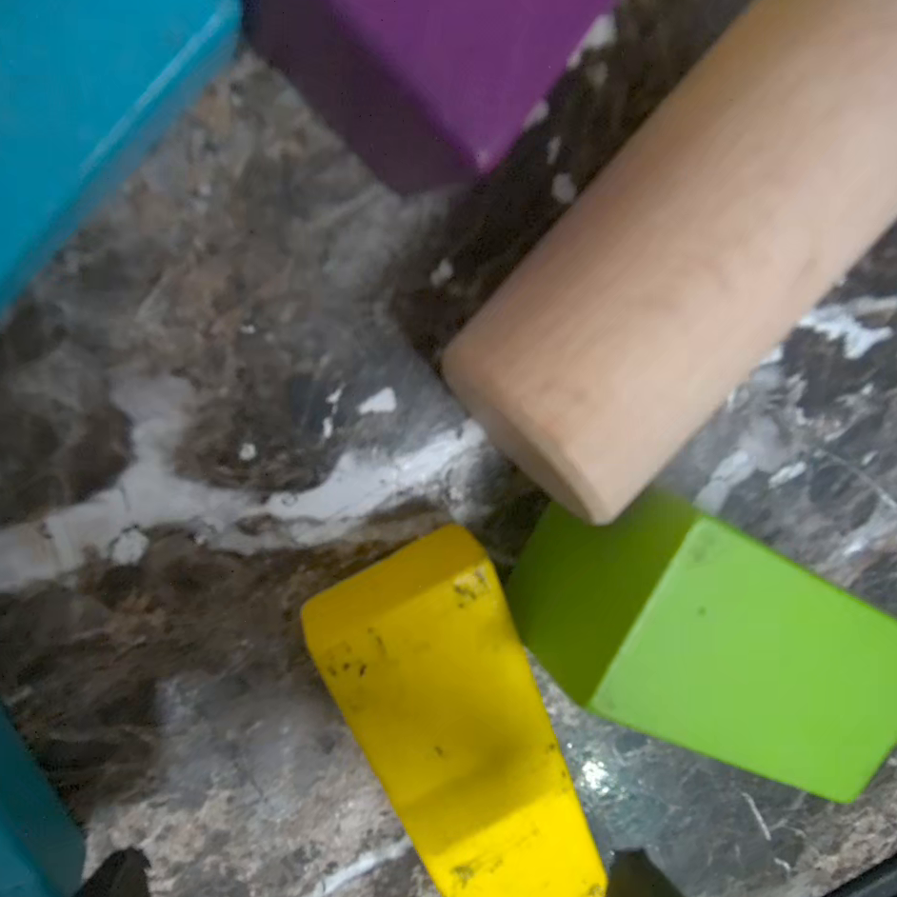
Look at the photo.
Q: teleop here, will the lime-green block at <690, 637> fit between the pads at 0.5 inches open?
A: no
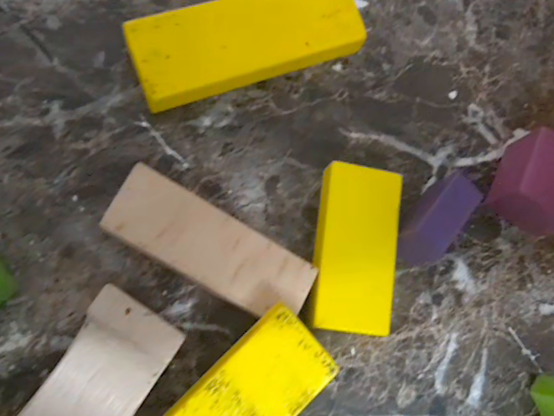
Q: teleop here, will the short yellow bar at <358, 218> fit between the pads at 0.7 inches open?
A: no
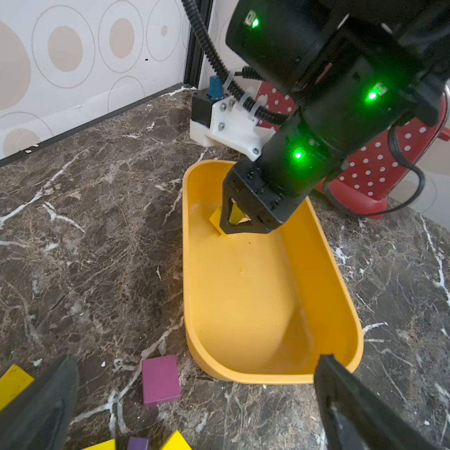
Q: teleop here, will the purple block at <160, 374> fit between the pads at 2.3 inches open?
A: yes
